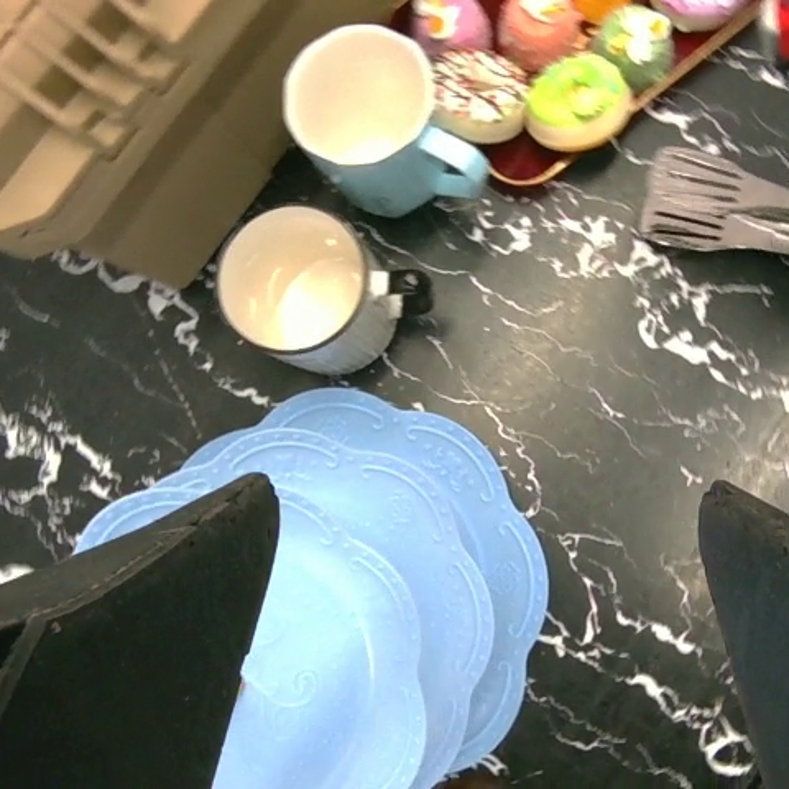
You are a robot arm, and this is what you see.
What is the camera-frame offset (left/right, up/down, forward/back) of the white donut at x=482, y=83 relative to the tray at x=526, y=165? In centimetres, please. Positive means left and up and forward. Answer in JSON.
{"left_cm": 3.0, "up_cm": 4.5, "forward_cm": -2.6}
Must the green donut at x=579, y=86 go left or right to be in the horizontal centre of the picture? Answer in JSON.
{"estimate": "left"}
is the green donut at x=579, y=86 less than 10 cm across
Answer in JSON.
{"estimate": true}
